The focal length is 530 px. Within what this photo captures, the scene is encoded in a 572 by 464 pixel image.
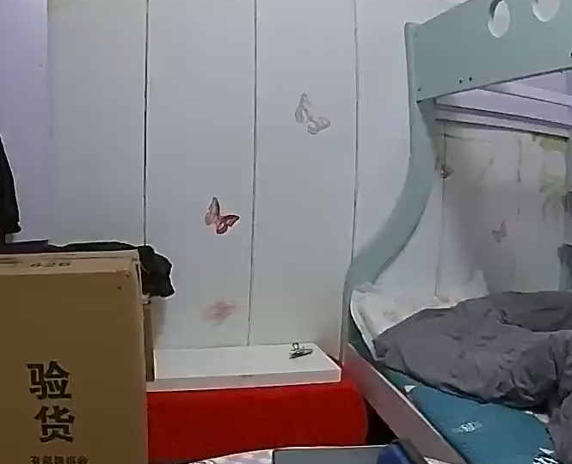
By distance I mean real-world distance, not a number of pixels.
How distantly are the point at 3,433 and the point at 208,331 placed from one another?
0.934 m

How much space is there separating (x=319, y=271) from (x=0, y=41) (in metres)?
1.442

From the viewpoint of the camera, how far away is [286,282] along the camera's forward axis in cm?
200.5

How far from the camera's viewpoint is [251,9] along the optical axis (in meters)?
1.876

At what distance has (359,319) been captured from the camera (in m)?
1.940

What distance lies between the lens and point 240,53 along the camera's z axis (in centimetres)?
188.1

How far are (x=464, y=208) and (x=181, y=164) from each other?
1163mm

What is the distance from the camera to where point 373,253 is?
2.057m

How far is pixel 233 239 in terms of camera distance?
1.941 m

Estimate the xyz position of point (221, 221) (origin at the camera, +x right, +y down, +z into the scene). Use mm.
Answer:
(-233, -40, 1924)

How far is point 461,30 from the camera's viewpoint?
1.644 meters

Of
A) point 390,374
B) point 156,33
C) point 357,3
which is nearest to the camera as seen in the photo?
point 390,374

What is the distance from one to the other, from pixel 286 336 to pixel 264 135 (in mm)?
762

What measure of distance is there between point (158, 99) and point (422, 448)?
143.0 centimetres

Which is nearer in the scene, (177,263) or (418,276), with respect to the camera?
(177,263)

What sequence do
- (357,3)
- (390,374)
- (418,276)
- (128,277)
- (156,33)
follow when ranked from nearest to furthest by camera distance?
(128,277)
(390,374)
(156,33)
(357,3)
(418,276)

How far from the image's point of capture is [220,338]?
1.964 m

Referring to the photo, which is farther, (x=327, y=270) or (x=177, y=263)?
(x=327, y=270)

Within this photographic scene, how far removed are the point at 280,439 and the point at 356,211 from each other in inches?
34.98

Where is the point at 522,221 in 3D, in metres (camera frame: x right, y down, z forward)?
(1.071, -0.075, 2.226)

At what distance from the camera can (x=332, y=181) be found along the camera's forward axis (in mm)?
2008

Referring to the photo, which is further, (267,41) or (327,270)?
(327,270)

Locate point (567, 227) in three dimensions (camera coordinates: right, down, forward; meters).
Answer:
(1.357, -0.062, 2.289)
